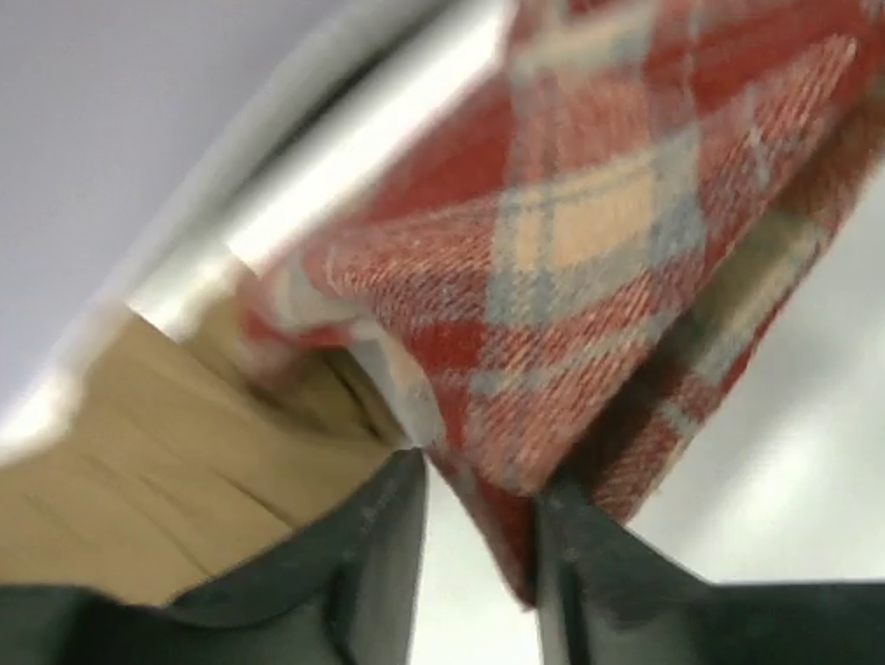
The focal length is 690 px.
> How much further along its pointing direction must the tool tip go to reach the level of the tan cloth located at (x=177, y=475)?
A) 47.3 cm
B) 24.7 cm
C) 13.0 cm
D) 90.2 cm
C) 13.0 cm
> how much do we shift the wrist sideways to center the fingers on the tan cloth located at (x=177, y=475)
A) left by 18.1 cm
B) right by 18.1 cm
A) left by 18.1 cm
